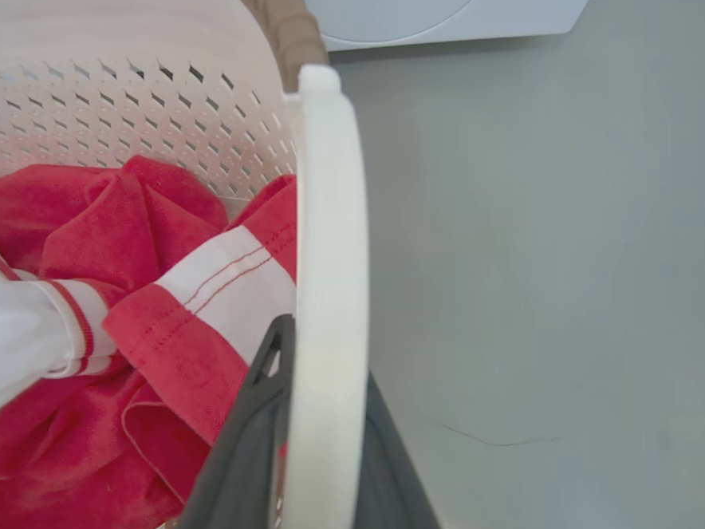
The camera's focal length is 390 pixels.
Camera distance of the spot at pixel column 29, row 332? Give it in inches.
It's roughly 4.7 in from the lens.
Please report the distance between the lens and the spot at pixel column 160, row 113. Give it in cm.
Its depth is about 16.5 cm.
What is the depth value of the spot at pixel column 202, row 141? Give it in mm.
177 mm.
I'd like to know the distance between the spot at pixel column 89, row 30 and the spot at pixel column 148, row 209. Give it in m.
It's about 0.075 m.
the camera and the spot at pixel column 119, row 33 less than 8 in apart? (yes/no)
yes
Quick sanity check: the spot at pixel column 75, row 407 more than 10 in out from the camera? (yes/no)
no
